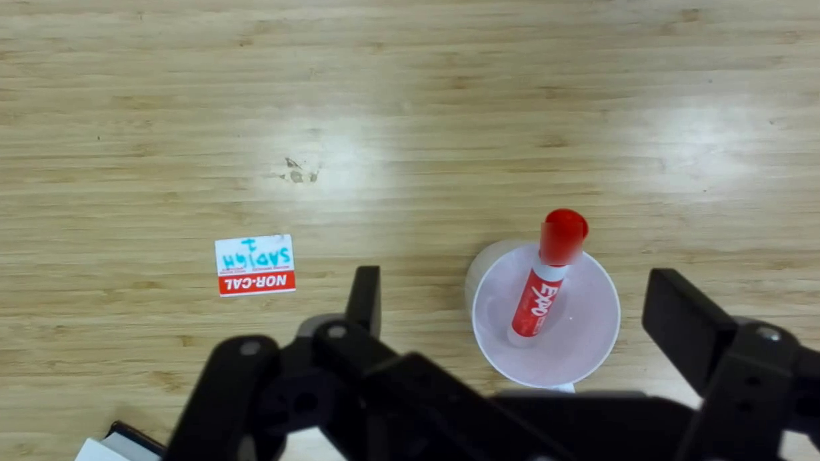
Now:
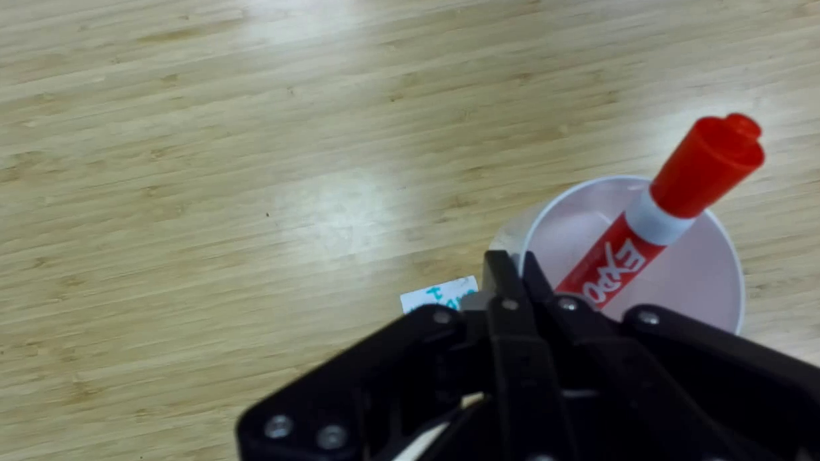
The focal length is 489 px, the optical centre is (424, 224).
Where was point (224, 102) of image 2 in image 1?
[72, 16]
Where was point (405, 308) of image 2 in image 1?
[218, 254]
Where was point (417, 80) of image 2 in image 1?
[269, 30]
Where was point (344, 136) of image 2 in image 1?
[187, 73]
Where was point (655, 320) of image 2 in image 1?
on the gripper
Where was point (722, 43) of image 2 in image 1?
[583, 49]
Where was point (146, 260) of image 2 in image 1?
out of view
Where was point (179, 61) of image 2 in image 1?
out of view
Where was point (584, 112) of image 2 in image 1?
[431, 93]
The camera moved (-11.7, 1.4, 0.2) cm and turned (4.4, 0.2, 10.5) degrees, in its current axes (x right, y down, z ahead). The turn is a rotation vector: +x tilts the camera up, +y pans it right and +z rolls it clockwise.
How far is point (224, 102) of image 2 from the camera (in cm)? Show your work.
Match in image 1: (72, 16)
Lens distortion: small
Without the rotation = (72, 16) rotated by (-4.4, -0.2, -10.5) degrees = (50, 124)
Disparity in x = 50 − 224 = -174 px
Pixels from centre = 50 − 424 = -374 px
Depth = (focal length × move right − pixels from centre × move ahead) ÷ disparity = (489 × (-11.7) − (-374) × 0.2) ÷ (-174) = (-5721.3 − (-74.8)) ÷ (-174) = -5646.5 ÷ (-174) = 32.5 cm
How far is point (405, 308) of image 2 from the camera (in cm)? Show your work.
Match in image 1: (218, 254)
Lens distortion: small
Without the rotation = (218, 254) rotated by (-4.4, -0.2, -10.5) degrees = (226, 330)
Disparity in x = 226 − 405 = -179 px
Pixels from centre = 226 − 424 = -198 px
Depth = (focal length × move right − pixels from centre × move ahead) ÷ disparity = (489 × (-11.7) − (-198) × 0.2) ÷ (-179) = (-5721.3 − (-39.6)) ÷ (-179) = -5681.7 ÷ (-179) = 31.7 cm
